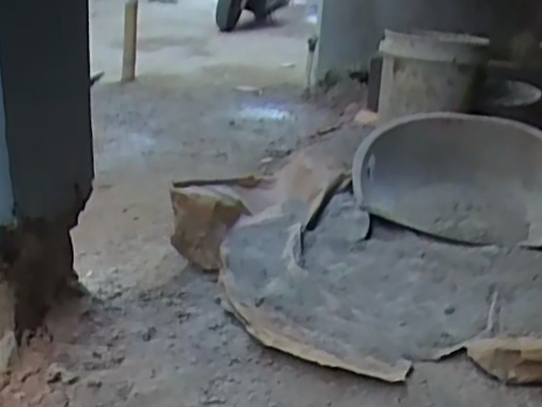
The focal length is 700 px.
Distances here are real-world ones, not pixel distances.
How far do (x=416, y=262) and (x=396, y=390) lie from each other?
0.436 m

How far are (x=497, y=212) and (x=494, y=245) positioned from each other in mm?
161

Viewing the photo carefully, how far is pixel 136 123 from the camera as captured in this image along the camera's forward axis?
2.426m

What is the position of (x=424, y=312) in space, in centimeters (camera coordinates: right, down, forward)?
(23.9, 17.0, 109.5)

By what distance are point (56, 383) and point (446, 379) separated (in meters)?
0.497

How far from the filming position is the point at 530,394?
0.918 m

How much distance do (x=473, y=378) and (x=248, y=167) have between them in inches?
60.58

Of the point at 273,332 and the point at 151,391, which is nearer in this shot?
the point at 151,391

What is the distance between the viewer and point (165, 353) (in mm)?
907

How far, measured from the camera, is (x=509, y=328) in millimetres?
1041

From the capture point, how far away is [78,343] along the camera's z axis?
0.895m

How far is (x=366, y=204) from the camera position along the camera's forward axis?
1457mm

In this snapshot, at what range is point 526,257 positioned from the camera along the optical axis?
4.230 ft

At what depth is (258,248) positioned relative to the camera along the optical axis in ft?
4.162

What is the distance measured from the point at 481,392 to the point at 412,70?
1305 millimetres

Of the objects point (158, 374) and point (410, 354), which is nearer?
point (158, 374)

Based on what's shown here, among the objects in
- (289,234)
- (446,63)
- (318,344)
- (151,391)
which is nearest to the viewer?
(151,391)

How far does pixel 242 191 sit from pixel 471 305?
52.7 centimetres

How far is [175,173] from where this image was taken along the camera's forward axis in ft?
7.054

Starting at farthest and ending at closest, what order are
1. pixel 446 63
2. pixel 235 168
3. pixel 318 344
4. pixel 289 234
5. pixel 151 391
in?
1. pixel 235 168
2. pixel 446 63
3. pixel 289 234
4. pixel 318 344
5. pixel 151 391

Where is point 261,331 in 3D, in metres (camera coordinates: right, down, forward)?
(-0.014, 0.179, 0.978)

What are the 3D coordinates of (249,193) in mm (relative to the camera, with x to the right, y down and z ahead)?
(-45, -21, 1455)

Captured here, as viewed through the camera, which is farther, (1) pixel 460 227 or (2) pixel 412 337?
(1) pixel 460 227
